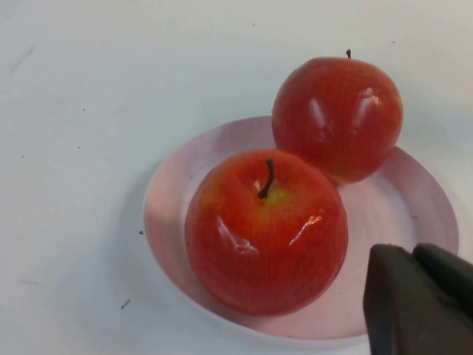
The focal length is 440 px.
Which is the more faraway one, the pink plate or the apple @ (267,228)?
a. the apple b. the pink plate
b
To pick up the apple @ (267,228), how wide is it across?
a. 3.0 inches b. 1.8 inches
a
